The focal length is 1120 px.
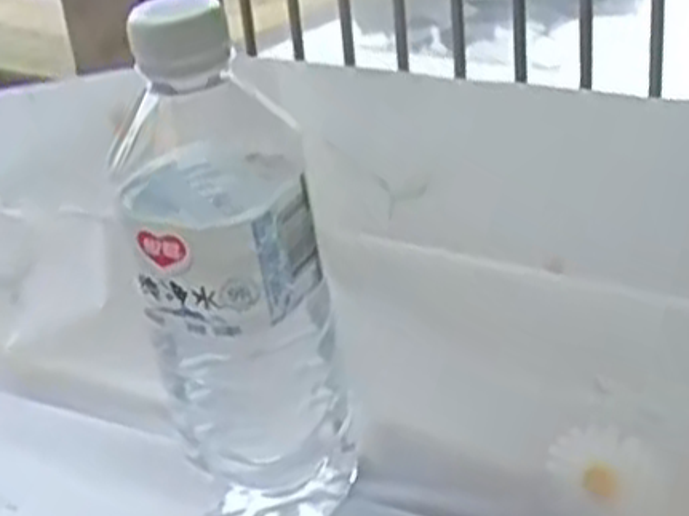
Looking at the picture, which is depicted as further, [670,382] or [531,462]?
[531,462]

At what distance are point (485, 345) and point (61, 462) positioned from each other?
19.6 centimetres

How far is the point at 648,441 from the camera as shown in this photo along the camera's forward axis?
398 millimetres

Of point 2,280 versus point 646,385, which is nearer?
point 646,385

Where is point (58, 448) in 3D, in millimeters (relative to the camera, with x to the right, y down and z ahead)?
(-124, 83, 499)

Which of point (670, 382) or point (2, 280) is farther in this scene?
point (2, 280)

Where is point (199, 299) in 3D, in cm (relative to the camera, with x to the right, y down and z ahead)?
(-5.0, 1.4, 39.0)

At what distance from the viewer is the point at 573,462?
0.415 metres

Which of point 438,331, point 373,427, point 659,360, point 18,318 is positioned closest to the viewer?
point 659,360

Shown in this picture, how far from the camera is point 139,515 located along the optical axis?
1.541ft

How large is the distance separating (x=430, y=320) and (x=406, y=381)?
0.037 m

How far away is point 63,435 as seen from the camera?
20.08 inches

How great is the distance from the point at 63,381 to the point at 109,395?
0.077 feet

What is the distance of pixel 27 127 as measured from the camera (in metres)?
0.496

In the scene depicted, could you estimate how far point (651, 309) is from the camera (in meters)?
0.356

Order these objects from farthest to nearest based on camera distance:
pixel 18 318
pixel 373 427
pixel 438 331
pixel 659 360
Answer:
pixel 18 318 → pixel 373 427 → pixel 438 331 → pixel 659 360

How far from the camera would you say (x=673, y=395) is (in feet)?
1.247

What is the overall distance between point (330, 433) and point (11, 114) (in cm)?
19.6

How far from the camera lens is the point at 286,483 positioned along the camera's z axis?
1.552ft

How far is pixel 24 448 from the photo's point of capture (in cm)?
49.6

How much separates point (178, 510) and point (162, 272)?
0.127 meters

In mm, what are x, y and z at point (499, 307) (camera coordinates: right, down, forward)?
(56, 18, 400)

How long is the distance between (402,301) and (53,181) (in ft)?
0.601
